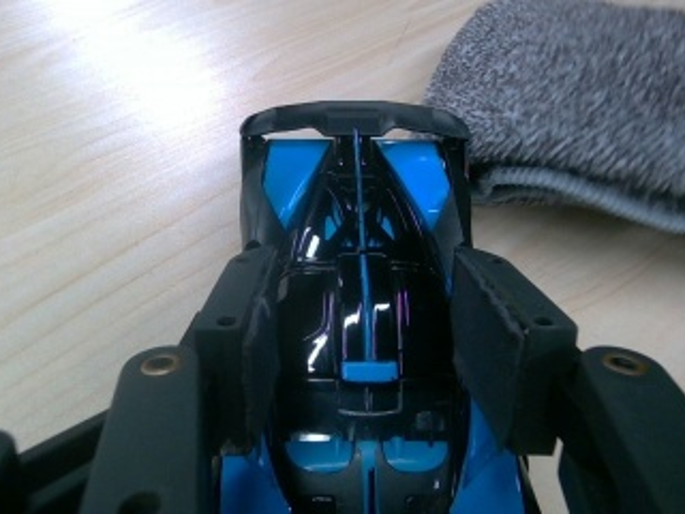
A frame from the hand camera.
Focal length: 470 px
Point (574, 290) is farther from the camera than the black-and-blue toy car at (354, 247) by 2 inches.
Point (585, 135) has a depth from the camera of 6 inches.
The range from the camera to point (531, 133) is 6 inches.
Comparing point (296, 230) and point (189, 363), the smaller distance from the camera belongs to point (189, 363).
In camera coordinates, point (668, 144) has a depth of 5 inches.
Point (48, 431) has a depth from the camera of 5 inches.
From the black-and-blue toy car at (354, 247) to point (48, 431) it is 4 inches.
